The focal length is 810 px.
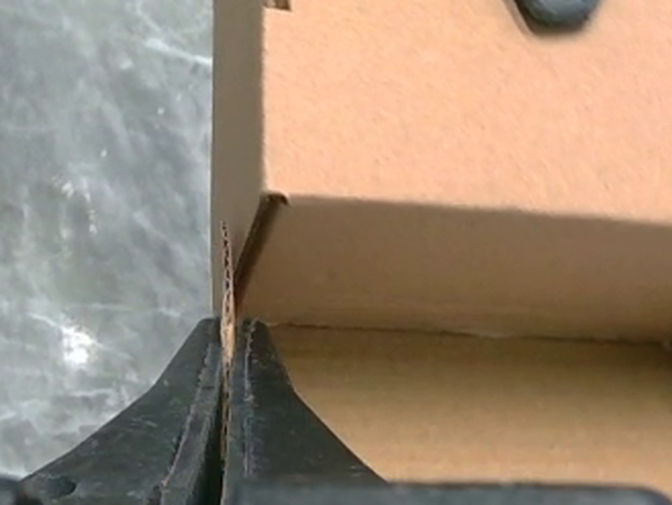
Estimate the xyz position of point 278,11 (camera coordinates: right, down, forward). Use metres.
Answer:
(-0.010, -0.041, 0.135)

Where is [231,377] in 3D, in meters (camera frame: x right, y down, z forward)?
(-0.015, 0.017, 0.112)

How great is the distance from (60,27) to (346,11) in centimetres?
34.6

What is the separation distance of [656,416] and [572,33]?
87 mm

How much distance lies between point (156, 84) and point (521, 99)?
34.1 cm

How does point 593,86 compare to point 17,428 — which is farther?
point 17,428

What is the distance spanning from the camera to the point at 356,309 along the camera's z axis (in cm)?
16.4

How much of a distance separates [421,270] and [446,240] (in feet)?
0.04

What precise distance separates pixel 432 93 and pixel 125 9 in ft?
1.22

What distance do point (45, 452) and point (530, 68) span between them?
0.917 feet

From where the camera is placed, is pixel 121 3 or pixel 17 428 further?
pixel 121 3

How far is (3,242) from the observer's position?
370 mm

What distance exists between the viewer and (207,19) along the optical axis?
49.1 cm

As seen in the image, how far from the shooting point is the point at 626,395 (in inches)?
7.26

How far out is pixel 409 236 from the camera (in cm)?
13.4

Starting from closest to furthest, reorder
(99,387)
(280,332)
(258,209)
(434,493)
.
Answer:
(434,493), (258,209), (280,332), (99,387)

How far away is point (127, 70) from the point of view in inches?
17.40

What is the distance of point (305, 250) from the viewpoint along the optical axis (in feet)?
0.45

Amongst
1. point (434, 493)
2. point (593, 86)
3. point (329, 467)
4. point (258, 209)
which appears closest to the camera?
point (434, 493)

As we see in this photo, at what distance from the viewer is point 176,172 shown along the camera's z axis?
42.7cm

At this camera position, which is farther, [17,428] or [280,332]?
[17,428]

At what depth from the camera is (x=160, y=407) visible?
9.9cm

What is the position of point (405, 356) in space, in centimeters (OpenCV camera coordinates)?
(1.4, 2.2, 17.3)
